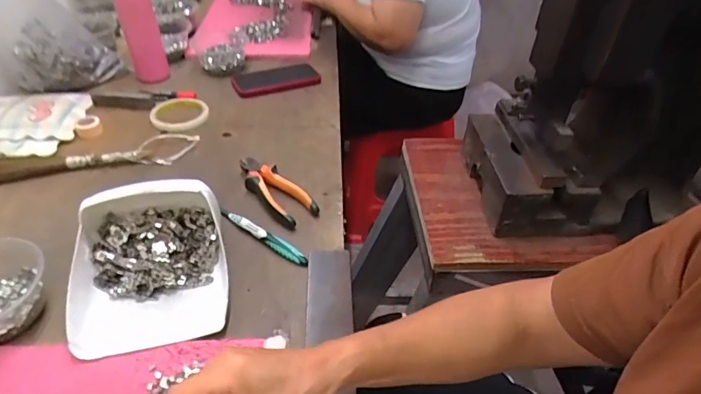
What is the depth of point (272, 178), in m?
0.612
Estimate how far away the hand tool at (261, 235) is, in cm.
55.9
